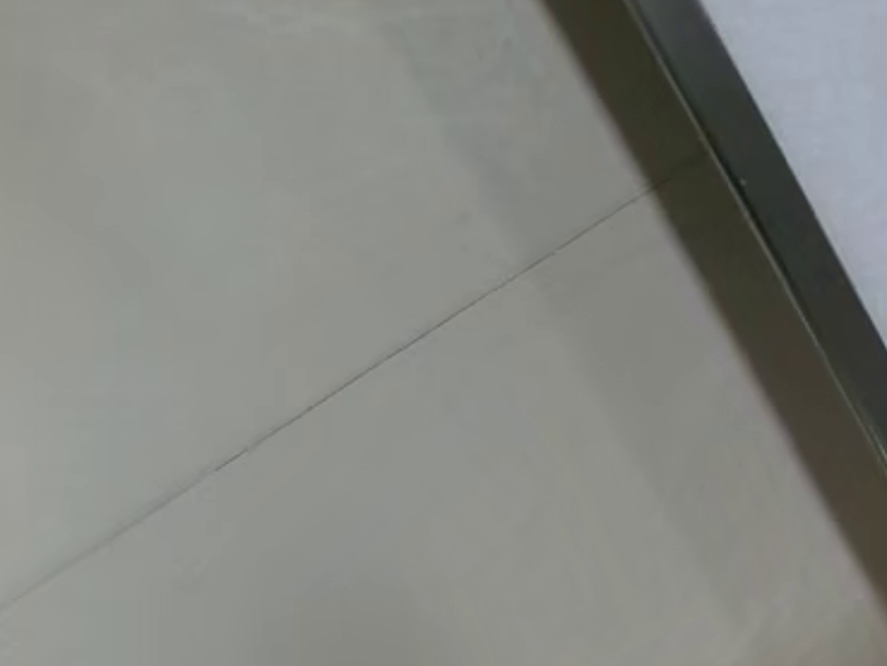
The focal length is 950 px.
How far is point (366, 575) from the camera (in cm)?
21.9
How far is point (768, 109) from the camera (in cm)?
22.0
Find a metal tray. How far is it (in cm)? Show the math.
Pixel: (683, 37)
Edges: (749, 217), (801, 188)
Span in pixels = sqrt((801 - 749)^2 + (217 - 188)^2) = 60 px
Physical span: about 1.2 cm
Depth = focal length * physical span / span in pixels = 950 * 1.2 / 60 = 19.0 cm
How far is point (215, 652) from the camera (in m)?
0.217
